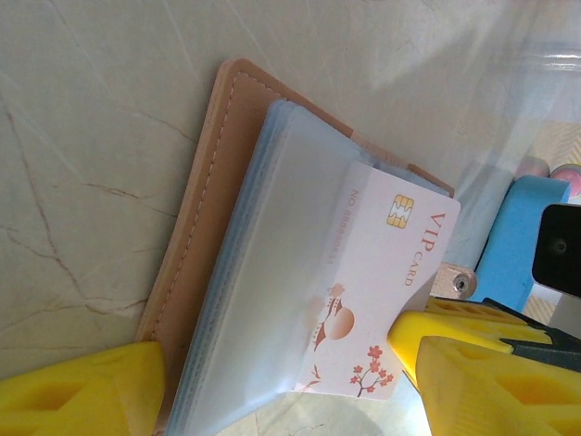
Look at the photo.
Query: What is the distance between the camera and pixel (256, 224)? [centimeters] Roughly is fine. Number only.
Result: 9
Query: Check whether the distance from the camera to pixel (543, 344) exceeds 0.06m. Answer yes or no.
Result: Yes
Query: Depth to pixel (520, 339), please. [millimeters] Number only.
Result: 139
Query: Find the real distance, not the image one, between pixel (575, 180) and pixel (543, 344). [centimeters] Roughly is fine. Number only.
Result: 50
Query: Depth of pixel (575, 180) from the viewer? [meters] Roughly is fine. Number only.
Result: 0.51
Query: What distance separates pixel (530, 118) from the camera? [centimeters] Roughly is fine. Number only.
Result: 34
